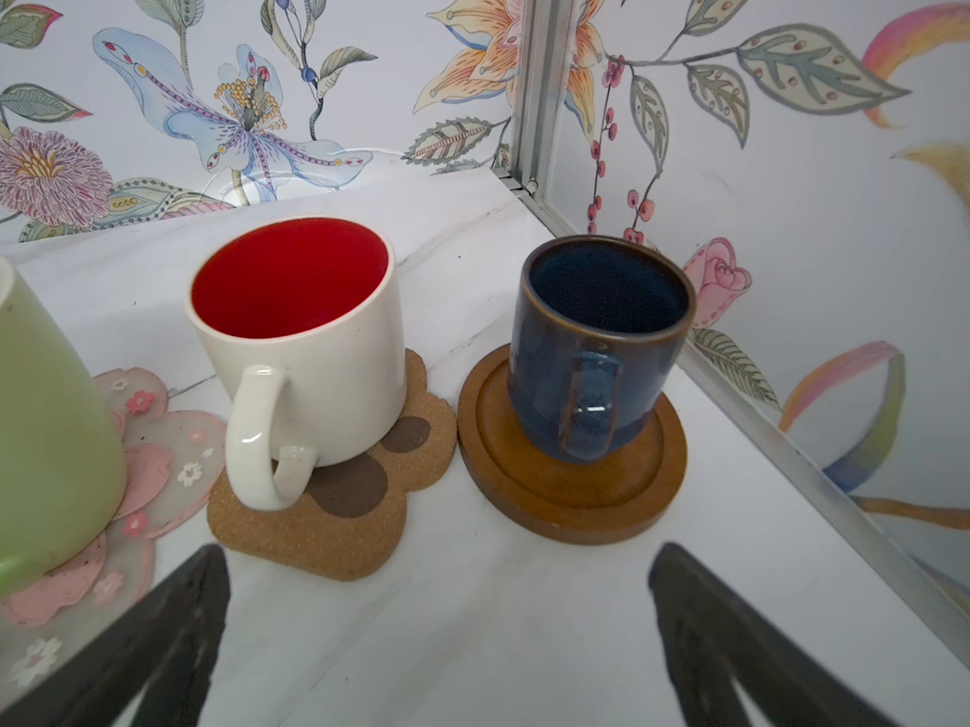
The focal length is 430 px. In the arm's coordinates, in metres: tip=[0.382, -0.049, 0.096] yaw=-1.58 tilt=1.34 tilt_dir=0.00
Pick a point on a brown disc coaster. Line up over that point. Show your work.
Brown disc coaster: at (598, 502)
Going straight down, the gripper lands at: (436, 679)
Offset right in the image: about 0.071 m
Offset up in the image: about 0.055 m
Image right, in the arm's axes = (cos(yaw), sin(yaw)) = (cos(-1.58), sin(-1.58)) = (-0.009, -1.000)
Image up, in the arm's axes = (-sin(yaw), cos(yaw)) = (1.000, -0.009)
Move = offset right * image right + offset up * image up = 0.071 * (-0.009, -1.000) + 0.055 * (1.000, -0.009) = (0.054, -0.071) m
Goal = tip + move = (0.382, -0.049) + (0.054, -0.071) = (0.436, -0.120) m
Distance to move = sqrt(0.054^2 + (-0.071)^2) = 0.089 m
Lined up before the move (within 0.02 m)? 0.089 >= 0.02, so no
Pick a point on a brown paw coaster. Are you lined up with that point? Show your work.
Brown paw coaster: at (334, 537)
Going straight down, the gripper lands at: (436, 679)
Offset right in the image: about -0.042 m
Offset up in the image: about 0.045 m
Image right, in the arm's axes = (cos(yaw), sin(yaw)) = (cos(-1.58), sin(-1.58)) = (-0.009, -1.000)
Image up, in the arm's axes = (-sin(yaw), cos(yaw)) = (1.000, -0.009)
Move = offset right * image right + offset up * image up = -0.042 * (-0.009, -1.000) + 0.045 * (1.000, -0.009) = (0.045, 0.042) m
Goal = tip + move = (0.382, -0.049) + (0.045, 0.042) = (0.427, -0.007) m
Distance to move = sqrt(0.045^2 + 0.042^2) = 0.062 m
Lined up (within 0.02 m)? 0.062 >= 0.02, so no
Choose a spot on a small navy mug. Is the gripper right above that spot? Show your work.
Small navy mug: at (606, 298)
Going straight down, the gripper lands at: (436, 679)
Offset right in the image: about 0.079 m
Offset up in the image: about 0.115 m
Image right, in the arm's axes = (cos(yaw), sin(yaw)) = (cos(-1.58), sin(-1.58)) = (-0.009, -1.000)
Image up, in the arm's axes = (-sin(yaw), cos(yaw)) = (1.000, -0.009)
Move = offset right * image right + offset up * image up = 0.079 * (-0.009, -1.000) + 0.115 * (1.000, -0.009) = (0.114, -0.080) m
Goal = tip + move = (0.382, -0.049) + (0.114, -0.080) = (0.496, -0.129) m
Distance to move = sqrt(0.114^2 + (-0.080)^2) = 0.139 m
Lined up (within 0.02 m)? 0.139 >= 0.02, so no
